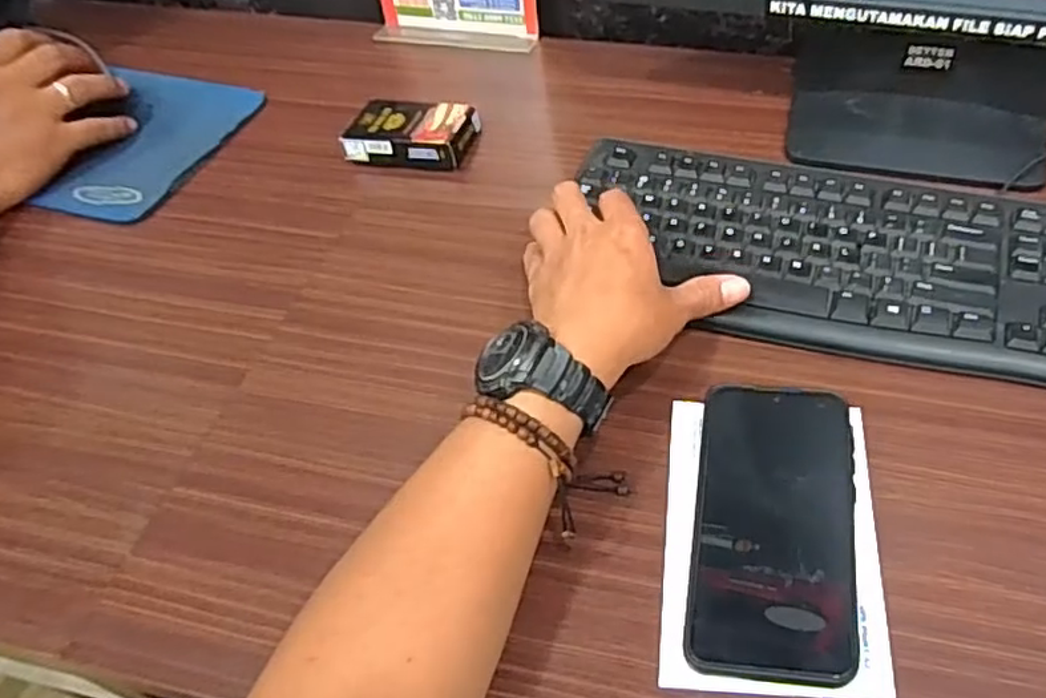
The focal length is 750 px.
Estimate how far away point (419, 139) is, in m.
0.574
